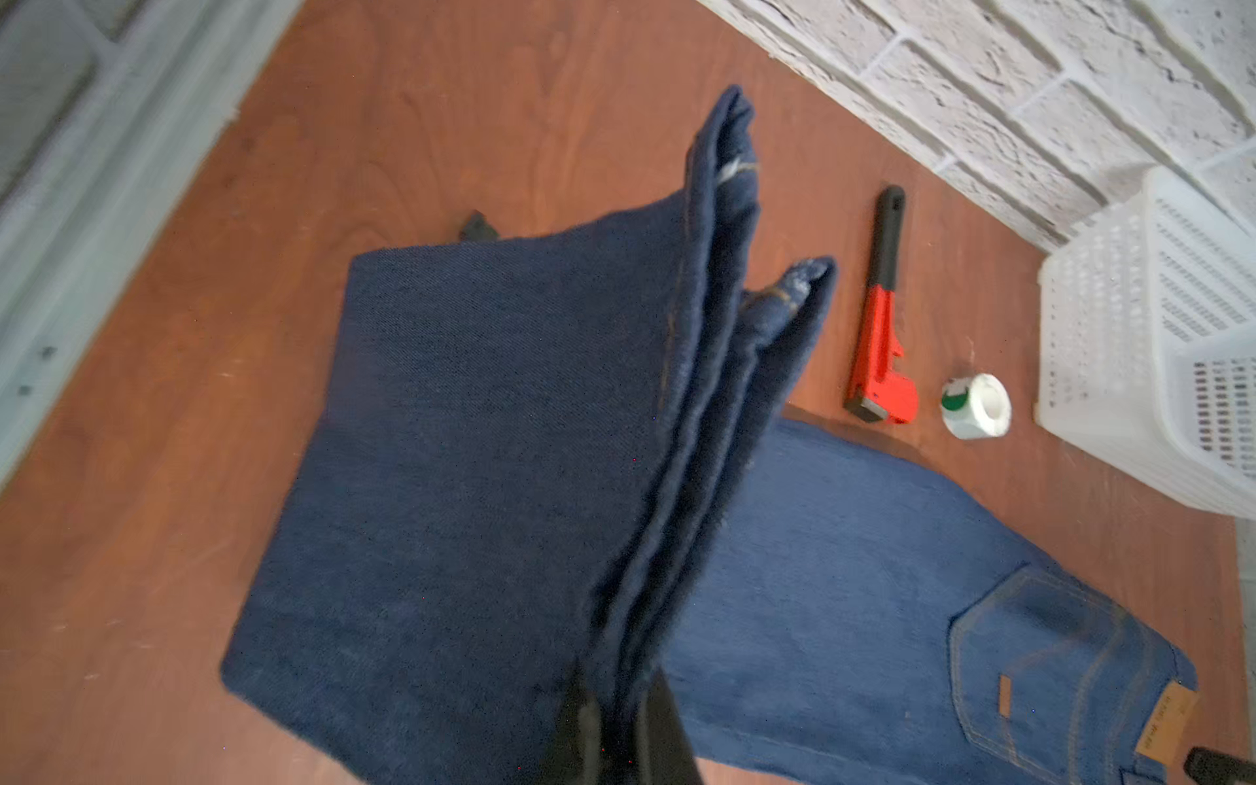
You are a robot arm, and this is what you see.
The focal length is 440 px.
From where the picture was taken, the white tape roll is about 0.399 m away.
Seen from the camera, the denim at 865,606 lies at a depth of 0.338 m.
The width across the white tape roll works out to 0.064 m.
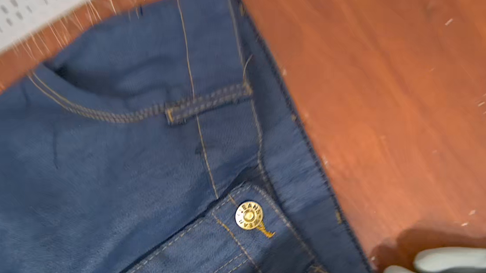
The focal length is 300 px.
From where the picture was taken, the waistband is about 0.243 m away.
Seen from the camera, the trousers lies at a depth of 0.212 m.
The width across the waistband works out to 0.091 m.
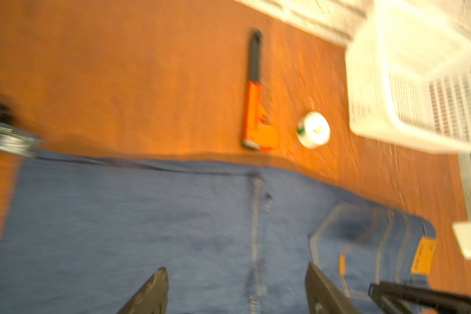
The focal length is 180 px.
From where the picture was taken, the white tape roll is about 0.346 m away.
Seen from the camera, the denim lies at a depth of 0.278 m.
